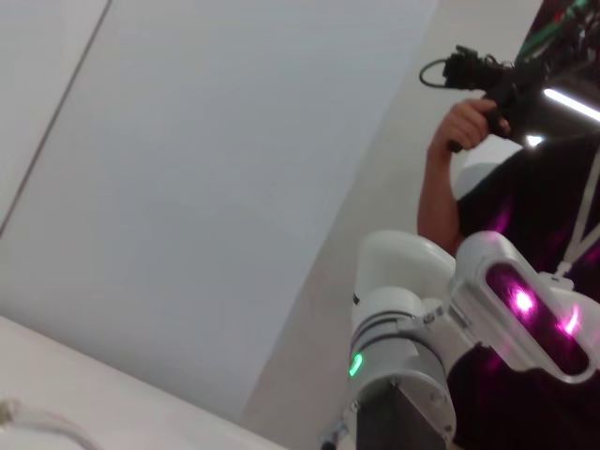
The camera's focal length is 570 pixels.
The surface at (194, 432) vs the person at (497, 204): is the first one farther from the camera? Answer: no
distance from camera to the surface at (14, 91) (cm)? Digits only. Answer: 63.3
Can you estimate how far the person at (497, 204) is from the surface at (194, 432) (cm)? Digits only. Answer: 60.1
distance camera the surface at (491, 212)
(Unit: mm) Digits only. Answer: 958
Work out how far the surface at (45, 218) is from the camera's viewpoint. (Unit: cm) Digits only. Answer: 73.7
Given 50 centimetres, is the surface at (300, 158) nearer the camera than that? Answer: no
